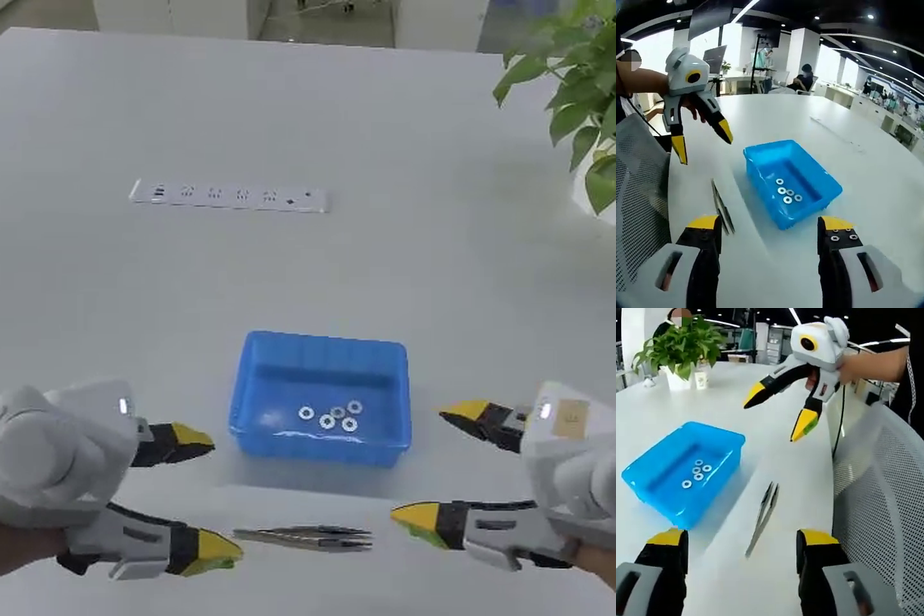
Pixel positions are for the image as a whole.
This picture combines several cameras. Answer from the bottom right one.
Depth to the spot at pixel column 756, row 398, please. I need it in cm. about 24.0 centimetres
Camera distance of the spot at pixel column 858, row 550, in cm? about 16.8 centimetres
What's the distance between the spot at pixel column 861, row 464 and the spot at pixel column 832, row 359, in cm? about 21.1 centimetres
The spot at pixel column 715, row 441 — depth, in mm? about 268 millimetres
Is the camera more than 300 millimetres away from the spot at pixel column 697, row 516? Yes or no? no
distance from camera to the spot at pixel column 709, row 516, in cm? about 19.0 centimetres
